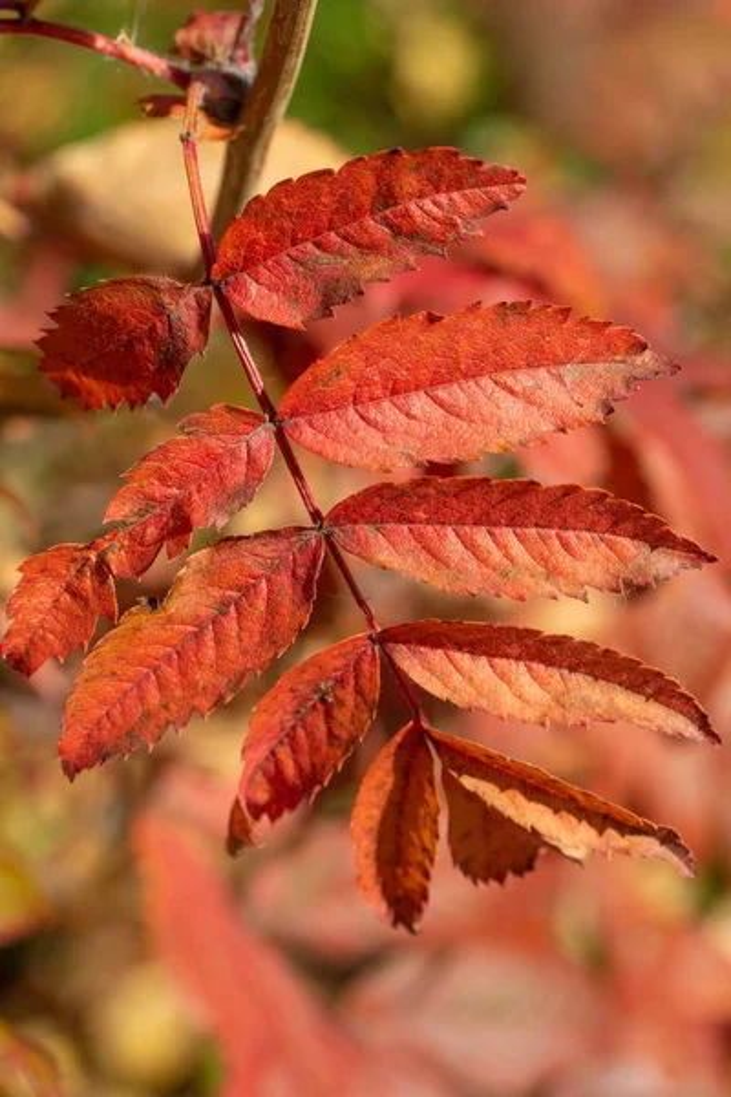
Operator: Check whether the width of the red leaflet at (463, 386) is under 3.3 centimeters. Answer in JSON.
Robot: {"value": true}
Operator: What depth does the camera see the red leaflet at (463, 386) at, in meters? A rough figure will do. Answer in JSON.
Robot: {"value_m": 0.20}
